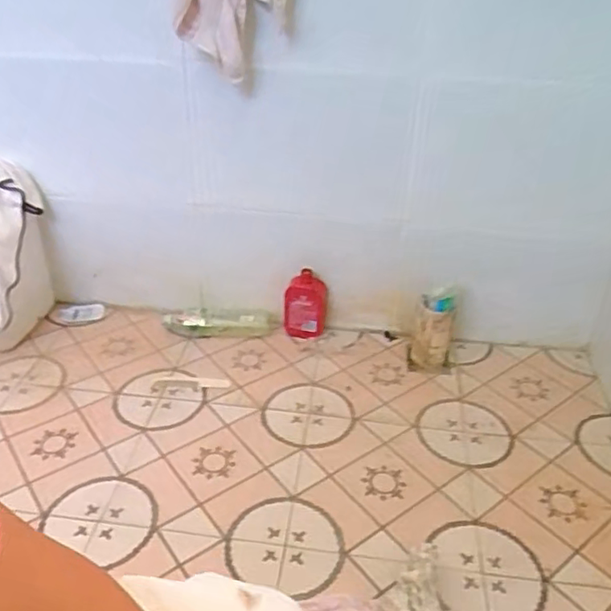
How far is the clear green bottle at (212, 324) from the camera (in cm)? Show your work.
Endpoints: (162, 323), (277, 323)
Real size: about 26.1 cm
Size in pixels = 277 - 162 = 115 px
Focal length: about 600 px
Depth = focal length * real size / size in pixels = 600 * 26.1 / 115 = 136.2 cm
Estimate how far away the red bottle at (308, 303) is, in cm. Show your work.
Endpoints: (304, 267), (304, 339)
Real size: about 16.0 cm
Size in pixels = 339 - 267 = 72 px
Depth = focal length * real size / size in pixels = 600 * 16.0 / 72 = 133.3 cm
